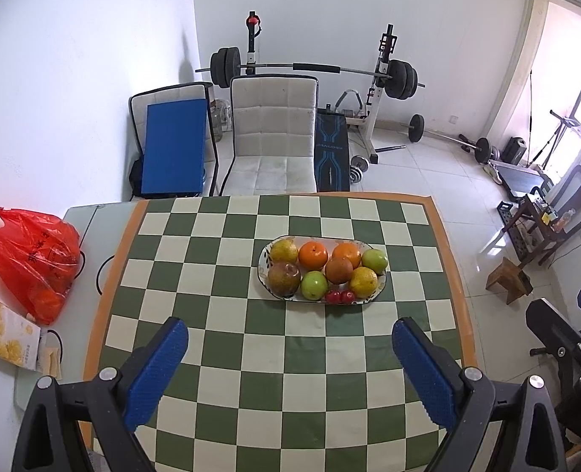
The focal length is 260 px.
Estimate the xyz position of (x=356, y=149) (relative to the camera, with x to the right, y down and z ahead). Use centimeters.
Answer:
(56.7, -74.5, 208.9)

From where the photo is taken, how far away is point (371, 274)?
48.7 centimetres

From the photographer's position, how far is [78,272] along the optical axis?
522mm

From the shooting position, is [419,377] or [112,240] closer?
[419,377]

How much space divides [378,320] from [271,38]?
2.15m

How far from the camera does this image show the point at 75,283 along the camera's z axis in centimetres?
50.3

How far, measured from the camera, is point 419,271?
0.57 metres

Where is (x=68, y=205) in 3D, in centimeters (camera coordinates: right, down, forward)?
(-77.9, -11.7, 66.2)

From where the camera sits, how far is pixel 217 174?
1.23 meters

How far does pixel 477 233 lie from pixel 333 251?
1695 millimetres

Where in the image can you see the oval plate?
[266, 263]

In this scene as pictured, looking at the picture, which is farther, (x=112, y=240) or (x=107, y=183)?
(x=107, y=183)

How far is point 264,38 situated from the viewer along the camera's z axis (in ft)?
5.42

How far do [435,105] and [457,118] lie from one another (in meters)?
0.34

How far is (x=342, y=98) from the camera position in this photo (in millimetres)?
1976

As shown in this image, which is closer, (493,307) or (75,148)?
(75,148)

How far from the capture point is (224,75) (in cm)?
148.6

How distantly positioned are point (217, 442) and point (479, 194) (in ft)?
8.20
